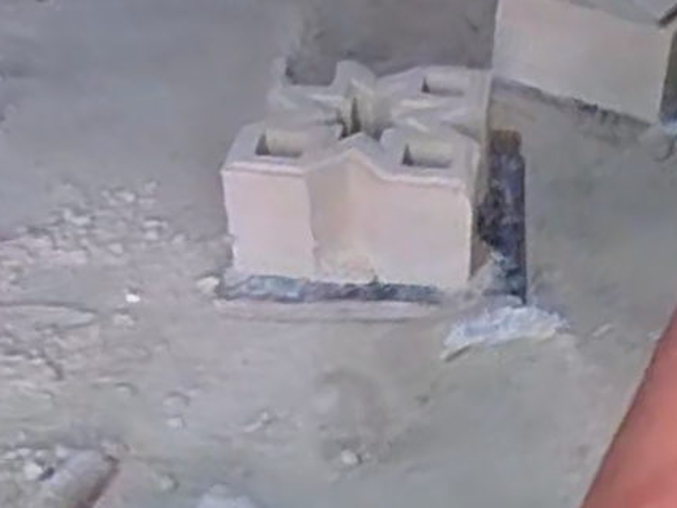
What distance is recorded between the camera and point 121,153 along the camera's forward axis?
1.107 meters

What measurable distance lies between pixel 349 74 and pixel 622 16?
0.360 metres

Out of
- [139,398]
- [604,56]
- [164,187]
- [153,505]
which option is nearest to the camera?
[153,505]

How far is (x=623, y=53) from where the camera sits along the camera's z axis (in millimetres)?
1179

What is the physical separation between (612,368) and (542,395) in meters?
0.063

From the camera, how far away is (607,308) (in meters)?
0.896

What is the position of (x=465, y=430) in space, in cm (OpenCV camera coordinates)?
(9.3, 12.8, 80.1)

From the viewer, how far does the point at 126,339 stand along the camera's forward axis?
0.879 meters

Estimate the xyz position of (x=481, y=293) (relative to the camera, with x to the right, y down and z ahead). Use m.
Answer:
(0.118, 0.033, 0.902)

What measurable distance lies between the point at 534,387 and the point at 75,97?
1.965 ft

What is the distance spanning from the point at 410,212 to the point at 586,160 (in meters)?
0.274

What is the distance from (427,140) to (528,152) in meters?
0.189

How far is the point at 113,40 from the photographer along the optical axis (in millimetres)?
1324

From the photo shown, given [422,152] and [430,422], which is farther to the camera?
[422,152]

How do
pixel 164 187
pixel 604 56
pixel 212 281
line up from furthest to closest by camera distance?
pixel 604 56 > pixel 164 187 > pixel 212 281

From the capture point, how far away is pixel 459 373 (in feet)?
2.779

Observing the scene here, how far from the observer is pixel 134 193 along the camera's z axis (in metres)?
1.030

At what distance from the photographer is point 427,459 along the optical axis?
0.785 meters

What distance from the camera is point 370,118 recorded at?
0.952 metres

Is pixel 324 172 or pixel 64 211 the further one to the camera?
pixel 64 211

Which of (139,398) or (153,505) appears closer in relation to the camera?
(153,505)

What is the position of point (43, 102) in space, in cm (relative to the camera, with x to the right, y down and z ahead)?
(-30.3, -15.6, 116.9)

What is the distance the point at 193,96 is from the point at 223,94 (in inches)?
1.28
